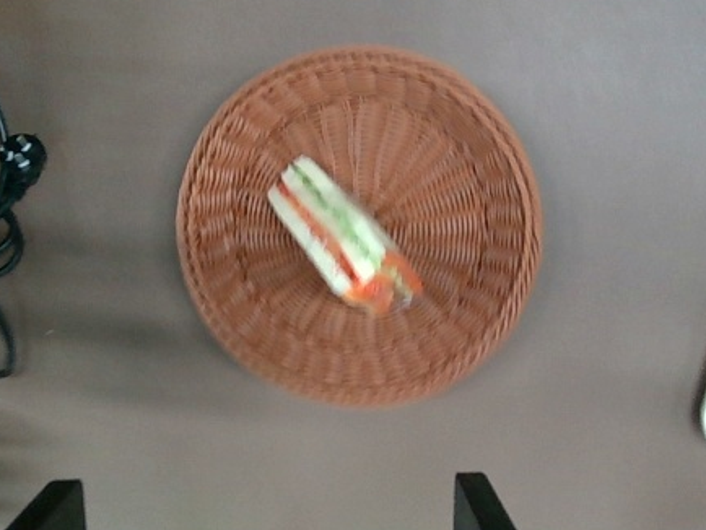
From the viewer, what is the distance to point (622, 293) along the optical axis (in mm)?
568

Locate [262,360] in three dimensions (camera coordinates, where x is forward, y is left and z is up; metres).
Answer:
(0.537, 0.077, -0.081)

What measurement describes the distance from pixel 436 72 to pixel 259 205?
0.186m

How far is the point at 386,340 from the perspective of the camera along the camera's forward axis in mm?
564

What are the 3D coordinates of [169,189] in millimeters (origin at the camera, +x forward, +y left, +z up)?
(562, 162, 67)

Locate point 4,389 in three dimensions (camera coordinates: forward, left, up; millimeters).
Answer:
(612, 339, -121)

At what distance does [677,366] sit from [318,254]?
0.363m

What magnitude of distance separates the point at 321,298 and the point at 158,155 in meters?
0.190

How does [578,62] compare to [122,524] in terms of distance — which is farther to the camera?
[122,524]

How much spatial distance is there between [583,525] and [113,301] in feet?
1.663

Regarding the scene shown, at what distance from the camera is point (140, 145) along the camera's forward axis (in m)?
0.554

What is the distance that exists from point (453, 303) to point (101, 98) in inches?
13.91

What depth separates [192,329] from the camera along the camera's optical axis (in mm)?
591

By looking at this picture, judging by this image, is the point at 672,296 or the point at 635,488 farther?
the point at 635,488

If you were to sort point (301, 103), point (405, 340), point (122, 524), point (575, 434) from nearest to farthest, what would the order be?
point (301, 103) → point (405, 340) → point (575, 434) → point (122, 524)

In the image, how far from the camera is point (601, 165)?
543mm

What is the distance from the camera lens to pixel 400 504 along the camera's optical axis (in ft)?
2.050

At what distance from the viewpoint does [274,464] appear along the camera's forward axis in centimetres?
62.0

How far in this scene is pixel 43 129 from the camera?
21.78 inches

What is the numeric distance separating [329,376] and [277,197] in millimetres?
162

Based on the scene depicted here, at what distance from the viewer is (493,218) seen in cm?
53.4

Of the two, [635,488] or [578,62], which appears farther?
[635,488]

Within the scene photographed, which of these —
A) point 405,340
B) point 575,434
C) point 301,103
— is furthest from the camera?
point 575,434
